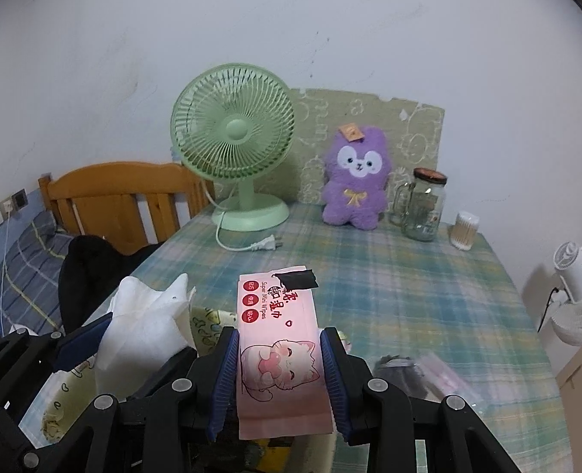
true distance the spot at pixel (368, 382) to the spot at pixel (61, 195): 128.3 cm.
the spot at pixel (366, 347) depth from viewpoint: 28.5 cm.
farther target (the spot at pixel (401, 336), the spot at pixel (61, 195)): The spot at pixel (61, 195).
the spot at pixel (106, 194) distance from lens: 75.7 cm.
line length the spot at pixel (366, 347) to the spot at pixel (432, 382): 9.4 cm.
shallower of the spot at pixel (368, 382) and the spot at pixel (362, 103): The spot at pixel (368, 382).
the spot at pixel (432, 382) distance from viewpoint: 21.6 cm.
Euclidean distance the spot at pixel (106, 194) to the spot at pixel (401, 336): 95.2 cm.
